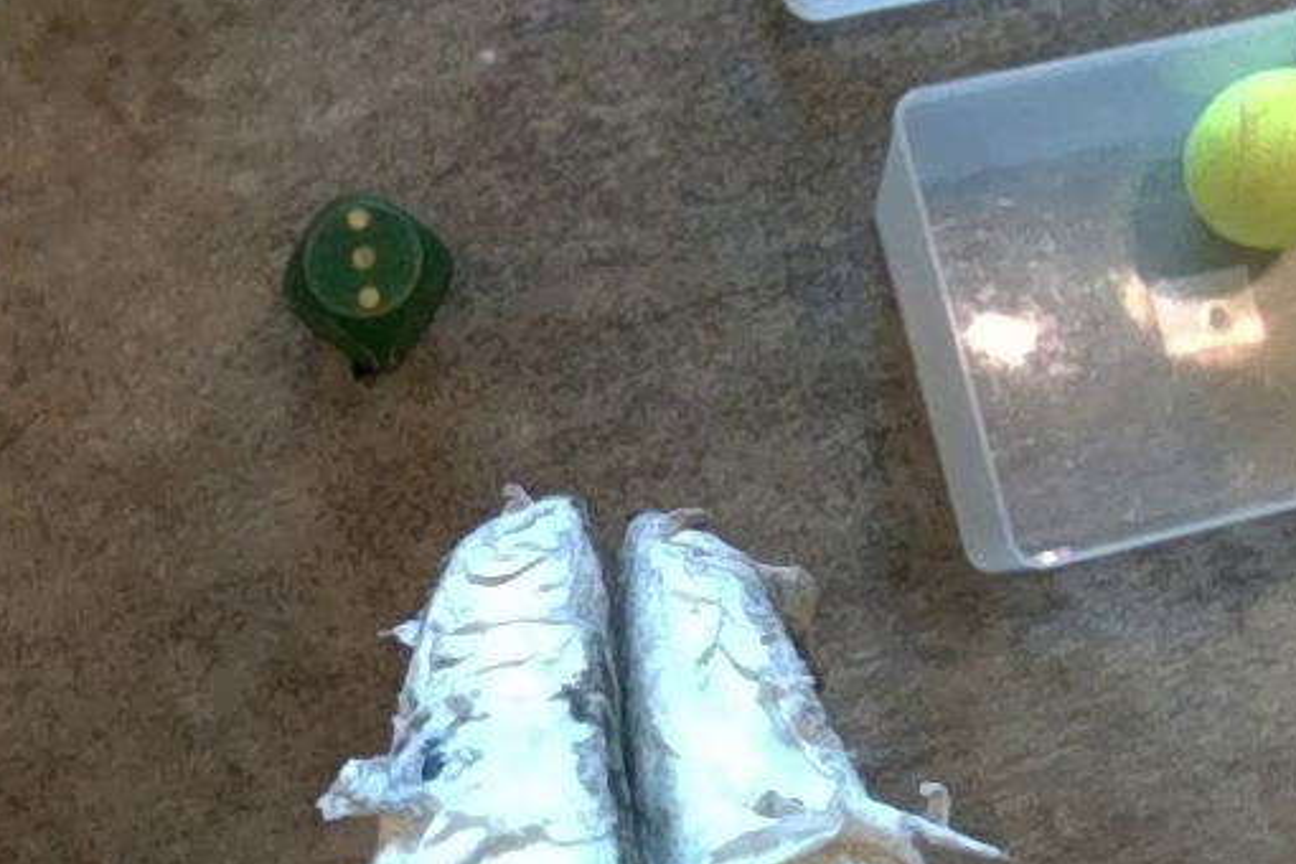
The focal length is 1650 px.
Exceeds 0.04 m in width: the green die?
Options: Yes | No
Yes
